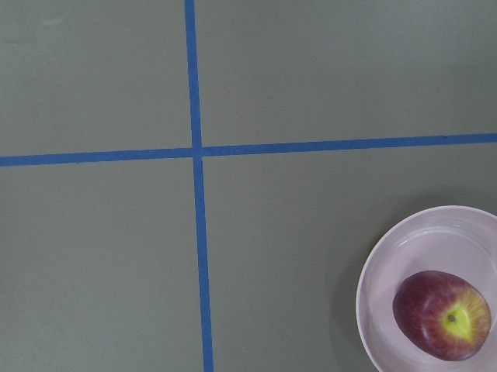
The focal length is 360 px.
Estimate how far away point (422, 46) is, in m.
0.387
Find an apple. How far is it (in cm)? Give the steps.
Position in the image: (440, 311)
Edges: (423, 350), (460, 277)
Size in the image = sqrt((460 - 423)^2 + (350 - 277)^2) = 82 px
Real size: about 7.5 cm
Distance from the camera = focal length * real size / size in the image = 360 * 7.5 / 82 = 32.9 cm
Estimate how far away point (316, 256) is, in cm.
38.0
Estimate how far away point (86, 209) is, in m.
0.369
